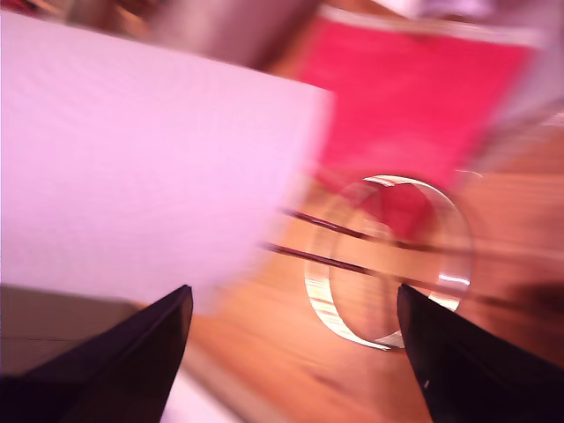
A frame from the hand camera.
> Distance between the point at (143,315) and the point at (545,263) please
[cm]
Around 23.3 cm, point to point.
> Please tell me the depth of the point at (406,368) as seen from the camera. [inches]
Somewhere near 11.1 in.
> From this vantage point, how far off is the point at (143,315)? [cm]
I'd say 10.6 cm.
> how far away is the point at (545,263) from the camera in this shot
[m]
Somewhere near 0.238 m.
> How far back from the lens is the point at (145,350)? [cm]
That's 9.7 cm.
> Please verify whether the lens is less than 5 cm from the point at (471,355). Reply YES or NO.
NO
